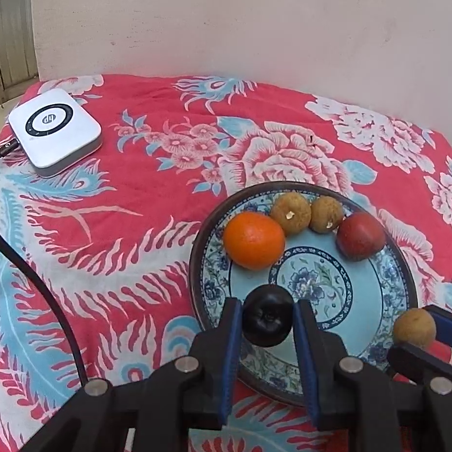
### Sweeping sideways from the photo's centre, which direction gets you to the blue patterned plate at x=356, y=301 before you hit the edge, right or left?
right

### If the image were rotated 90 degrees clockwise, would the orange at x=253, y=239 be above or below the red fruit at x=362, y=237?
above

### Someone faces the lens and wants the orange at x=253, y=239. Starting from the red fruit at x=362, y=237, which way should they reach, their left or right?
right

